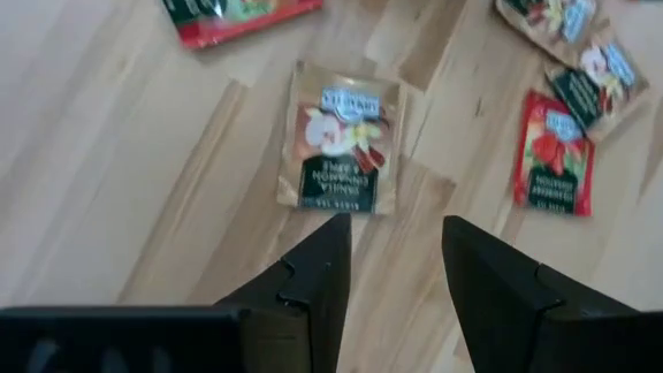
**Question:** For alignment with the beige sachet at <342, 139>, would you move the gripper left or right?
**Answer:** Left

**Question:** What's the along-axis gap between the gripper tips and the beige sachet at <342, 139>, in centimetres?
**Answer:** 10.6 centimetres

